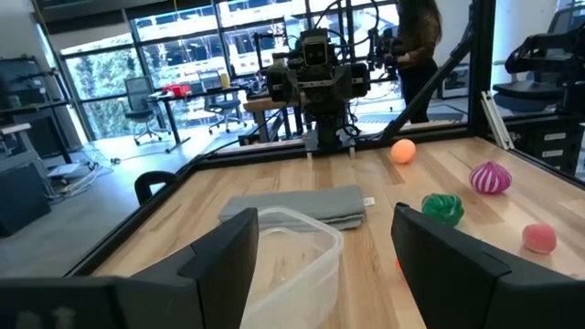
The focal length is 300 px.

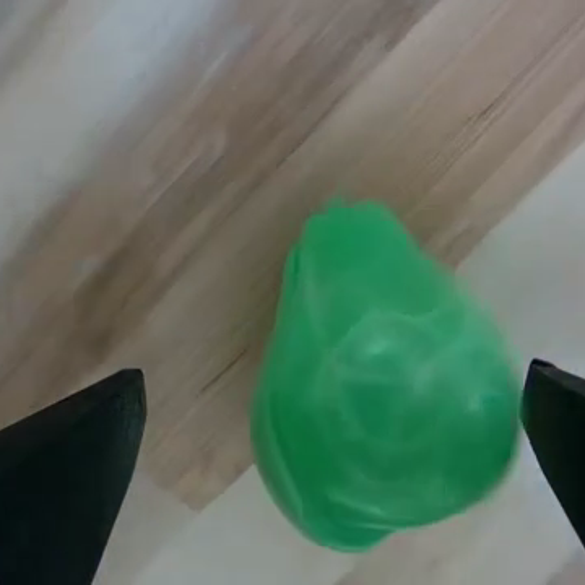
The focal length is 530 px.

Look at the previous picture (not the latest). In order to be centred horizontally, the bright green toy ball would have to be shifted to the left.
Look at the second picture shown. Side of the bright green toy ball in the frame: right.
